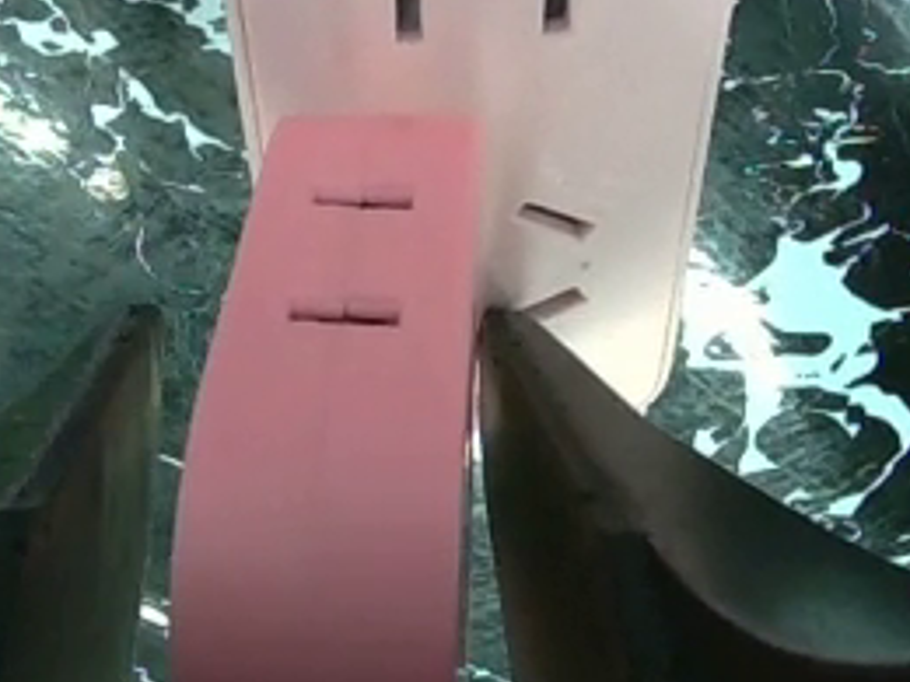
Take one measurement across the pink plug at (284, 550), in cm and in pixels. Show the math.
Actual size ~ 2.0 cm
Opposite edges: (173, 546), (463, 557)
Size in pixels = sqrt((463 - 173)**2 + (557 - 546)**2) = 290 px
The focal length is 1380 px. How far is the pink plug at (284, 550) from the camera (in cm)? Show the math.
Distance from the camera = focal length * actual size / size in pixels = 1380 * 2.0 / 290 = 9.5 cm
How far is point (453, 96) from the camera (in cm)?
12.3
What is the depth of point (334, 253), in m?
0.111
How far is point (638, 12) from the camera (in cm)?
11.7
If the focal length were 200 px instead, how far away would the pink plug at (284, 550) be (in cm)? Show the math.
Distance from the camera = focal length * actual size / size in pixels = 200 * 2.0 / 290 = 1.4 cm
